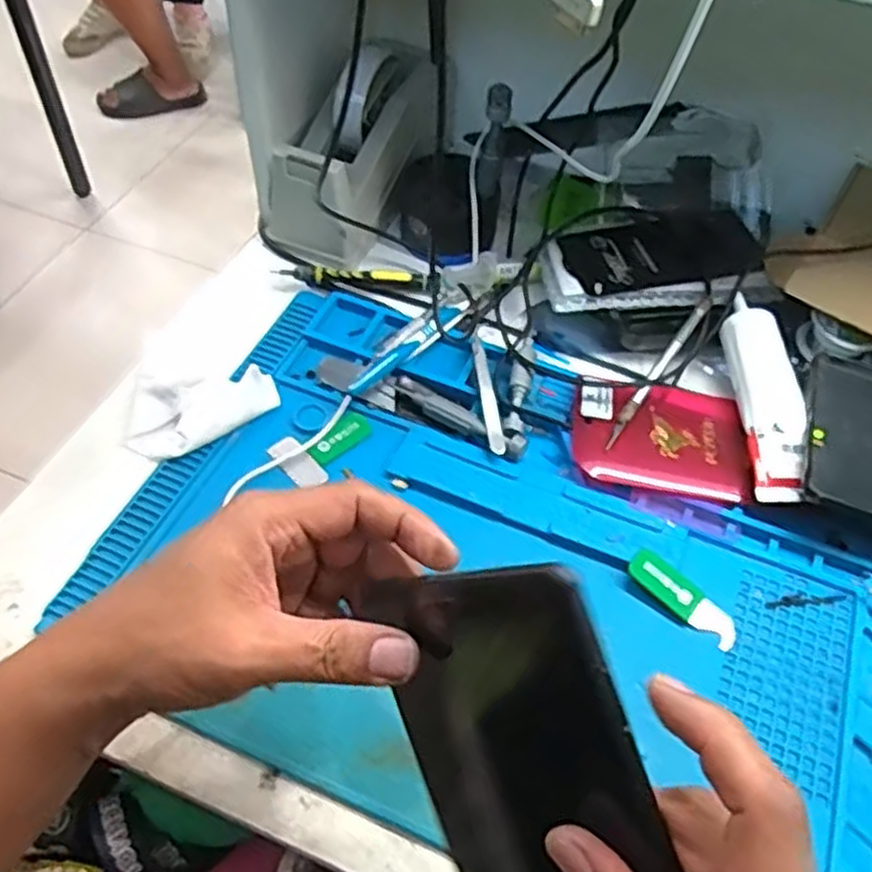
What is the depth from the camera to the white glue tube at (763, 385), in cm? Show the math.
Edges: (740, 293), (787, 503)
Actual size parallel to the image plane ≈ 14.4 cm
Size in pixels = √((787 - 740)² + (503 - 293)²) = 215 px
Focal length ≈ 790 px
Depth = focal length · actual size / size in pixels = 790 · 14.4 / 215 = 52.9 cm
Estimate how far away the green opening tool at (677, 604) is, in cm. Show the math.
Edges: (632, 557), (735, 642)
Actual size parallel to the image plane ≈ 7.8 cm
Size in pixels = √((735 - 632)² + (642 - 557)²) = 134 px
Depth = focal length · actual size / size in pixels = 790 · 7.8 / 134 = 46.0 cm
